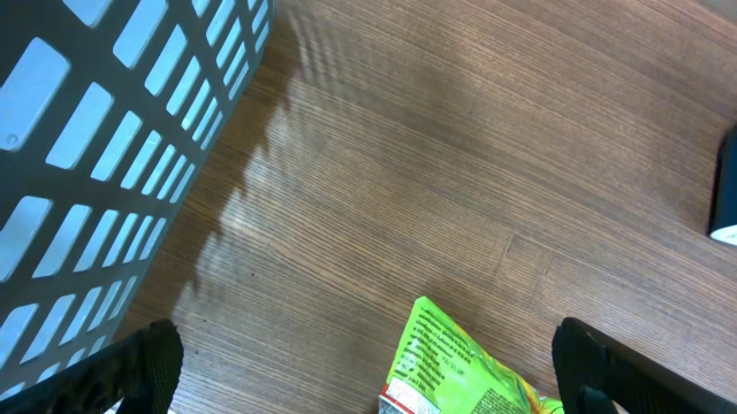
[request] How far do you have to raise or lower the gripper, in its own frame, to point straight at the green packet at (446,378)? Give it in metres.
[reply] Go 0.141 m down.
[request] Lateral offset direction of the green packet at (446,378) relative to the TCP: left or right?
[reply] Confirmed: right.
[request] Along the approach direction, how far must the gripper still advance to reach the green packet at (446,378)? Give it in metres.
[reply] Looks like 0.104 m.
